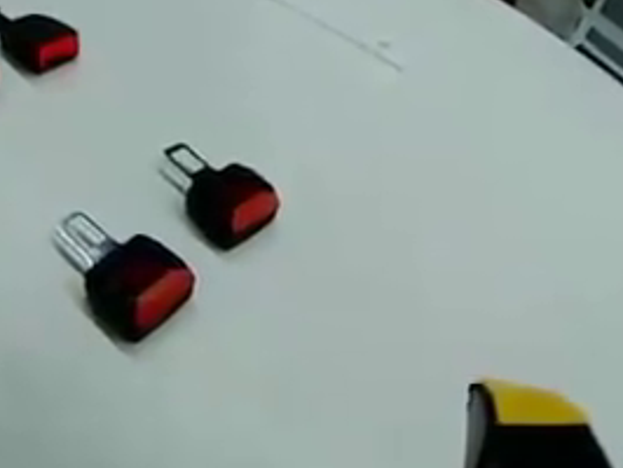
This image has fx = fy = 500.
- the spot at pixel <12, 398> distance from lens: 0.210 m.
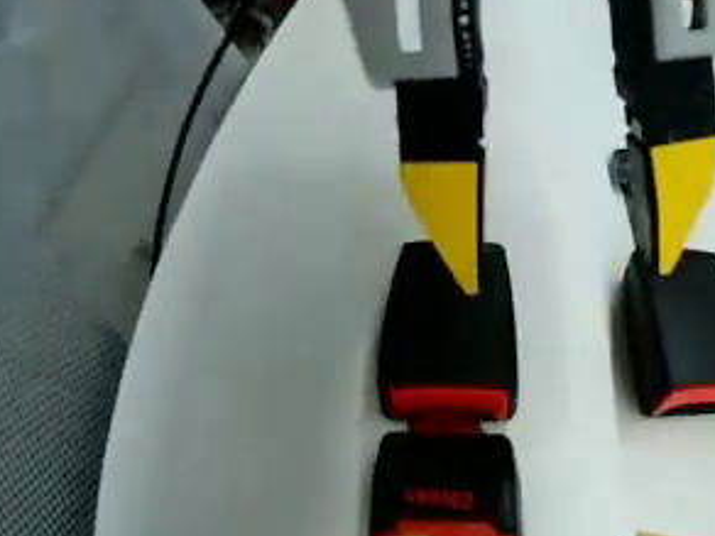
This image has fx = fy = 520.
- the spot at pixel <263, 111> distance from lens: 0.326 m.
